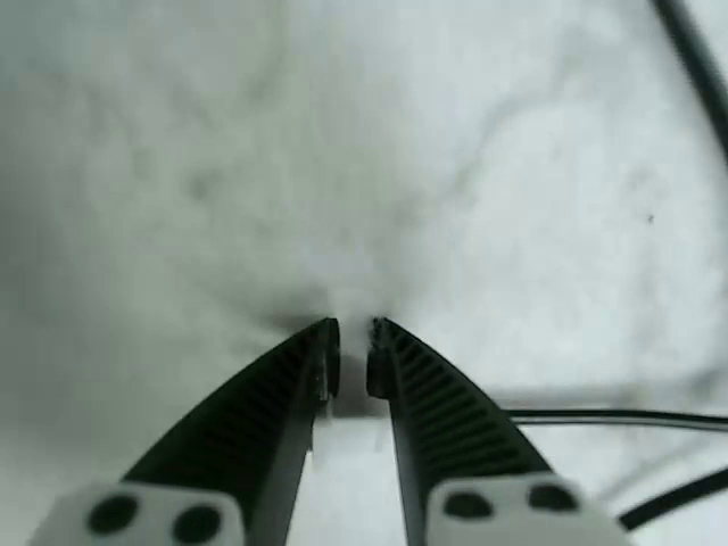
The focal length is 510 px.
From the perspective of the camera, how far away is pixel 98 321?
5.02 inches

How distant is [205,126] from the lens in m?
0.108

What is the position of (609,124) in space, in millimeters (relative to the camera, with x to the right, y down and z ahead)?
(49, -31, 108)

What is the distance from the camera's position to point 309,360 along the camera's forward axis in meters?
0.111

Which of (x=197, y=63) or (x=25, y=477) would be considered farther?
(x=25, y=477)

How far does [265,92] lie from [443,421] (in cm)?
7.4

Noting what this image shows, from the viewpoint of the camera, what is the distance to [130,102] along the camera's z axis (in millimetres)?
106

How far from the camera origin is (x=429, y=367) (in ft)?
0.360

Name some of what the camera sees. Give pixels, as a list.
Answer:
- black cord (620, 422)

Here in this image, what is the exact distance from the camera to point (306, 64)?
10.3 cm

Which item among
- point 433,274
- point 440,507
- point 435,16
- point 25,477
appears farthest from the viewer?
point 25,477

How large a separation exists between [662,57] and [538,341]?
0.068 meters

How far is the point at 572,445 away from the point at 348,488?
6.4 cm

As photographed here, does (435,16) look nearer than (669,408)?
Yes

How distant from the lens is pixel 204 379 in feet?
0.441

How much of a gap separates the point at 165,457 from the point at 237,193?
0.056 metres

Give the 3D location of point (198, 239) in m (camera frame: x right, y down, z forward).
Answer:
(-0.041, -0.008, 0.119)

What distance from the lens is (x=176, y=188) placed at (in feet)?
0.374
